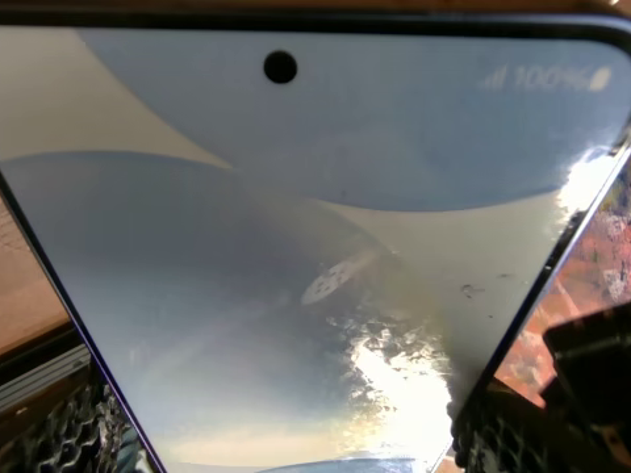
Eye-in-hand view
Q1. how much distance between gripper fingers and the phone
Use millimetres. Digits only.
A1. 55

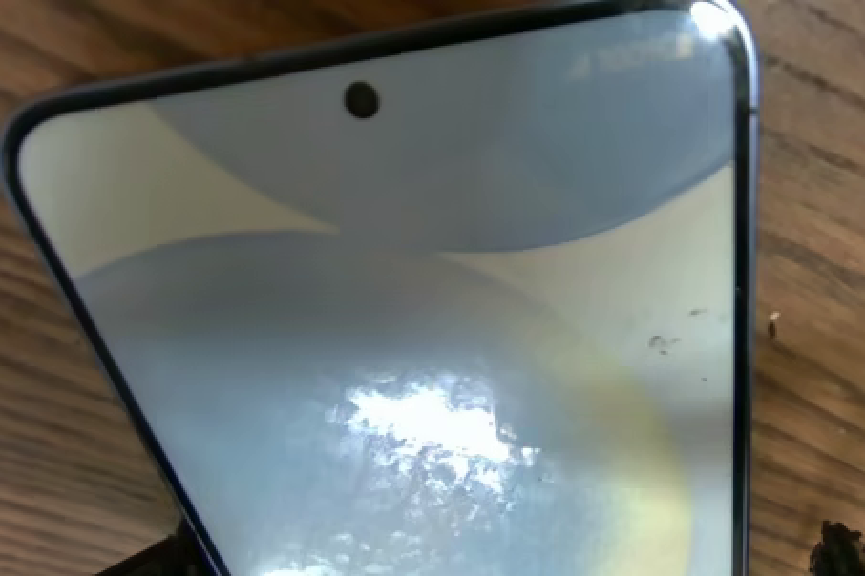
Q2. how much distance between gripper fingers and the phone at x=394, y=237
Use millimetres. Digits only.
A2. 55

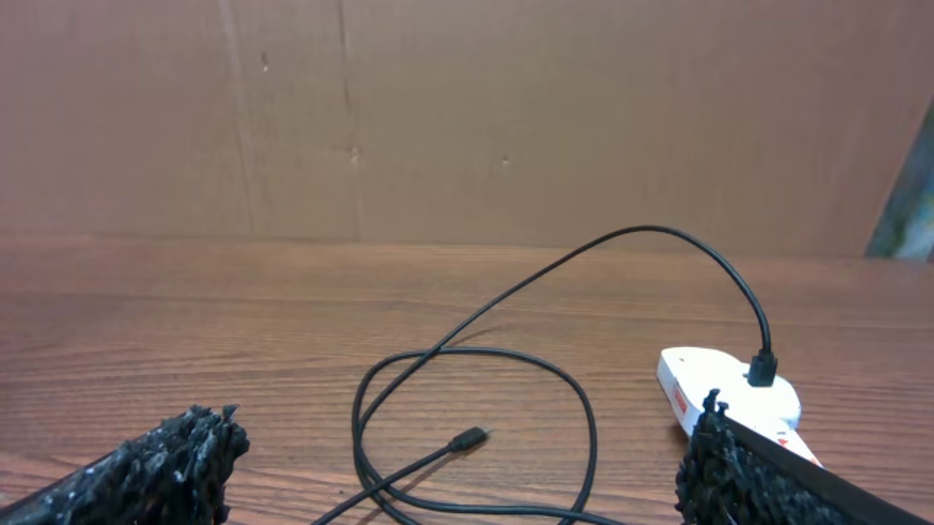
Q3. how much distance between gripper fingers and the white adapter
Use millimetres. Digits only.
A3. 291

